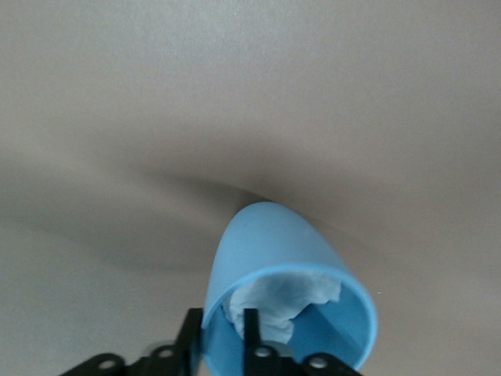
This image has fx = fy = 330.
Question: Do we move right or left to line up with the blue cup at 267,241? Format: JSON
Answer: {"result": "right"}

